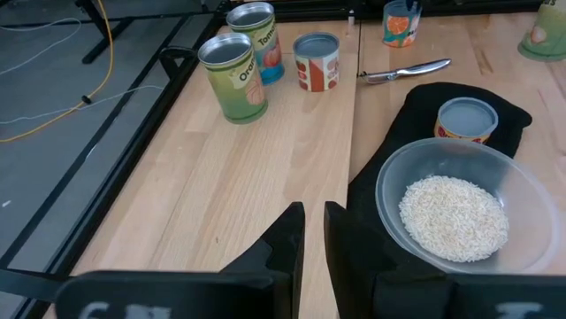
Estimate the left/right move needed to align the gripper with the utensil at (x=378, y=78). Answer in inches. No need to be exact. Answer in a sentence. The arm's lateral step to align the jaws with the utensil at (x=378, y=78) is 6in to the right.
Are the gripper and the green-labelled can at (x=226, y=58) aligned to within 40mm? No.
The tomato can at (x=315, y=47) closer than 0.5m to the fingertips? Yes.
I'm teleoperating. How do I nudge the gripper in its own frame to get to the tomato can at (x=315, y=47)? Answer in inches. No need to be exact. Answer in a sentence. The TCP reaches the tomato can at (x=315, y=47) after a tool-frame translation of 1in to the right, 3in up and 13in forward.
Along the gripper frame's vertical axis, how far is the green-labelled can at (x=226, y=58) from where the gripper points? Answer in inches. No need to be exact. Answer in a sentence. For the arm to point straight at the green-labelled can at (x=226, y=58), its up/down shift in the gripper's own frame is 2in up.
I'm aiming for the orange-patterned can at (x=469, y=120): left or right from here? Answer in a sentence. For alignment with the orange-patterned can at (x=469, y=120), the direction of travel is right.
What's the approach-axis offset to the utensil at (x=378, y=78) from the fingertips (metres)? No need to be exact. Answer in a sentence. The utensil at (x=378, y=78) lies ahead of the gripper tips, along the gripper axis, by 0.40m.
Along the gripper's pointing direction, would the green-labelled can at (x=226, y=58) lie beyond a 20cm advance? Yes.
